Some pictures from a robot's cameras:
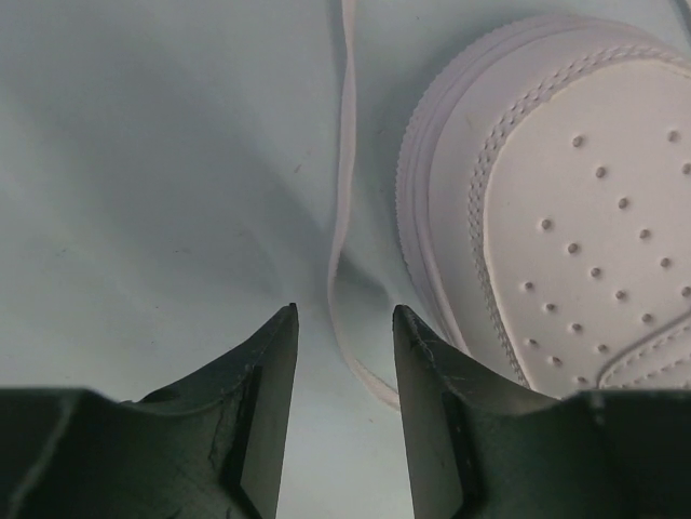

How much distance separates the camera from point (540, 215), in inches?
3.6 in
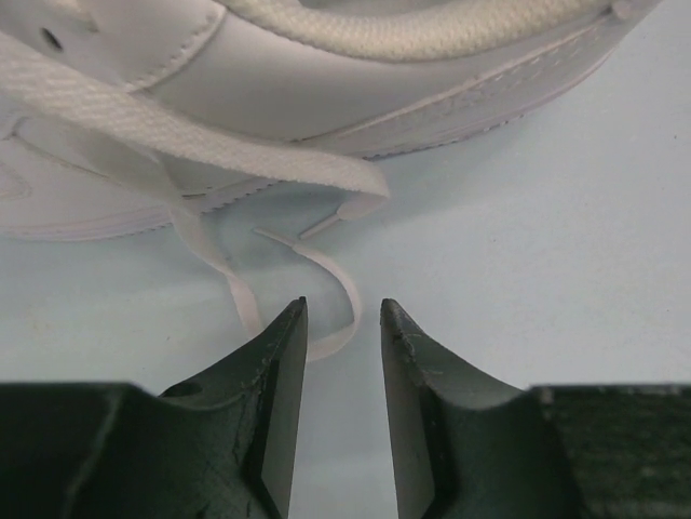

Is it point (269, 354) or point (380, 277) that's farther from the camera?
Point (380, 277)
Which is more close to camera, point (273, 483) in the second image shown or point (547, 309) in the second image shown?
Point (273, 483) in the second image shown
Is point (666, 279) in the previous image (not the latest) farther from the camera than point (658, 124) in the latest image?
No
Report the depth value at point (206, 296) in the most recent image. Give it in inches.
7.1 in
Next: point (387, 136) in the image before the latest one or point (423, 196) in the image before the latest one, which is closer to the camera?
Point (423, 196) in the image before the latest one
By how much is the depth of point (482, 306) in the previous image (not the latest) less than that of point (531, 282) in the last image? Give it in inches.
2.0 in
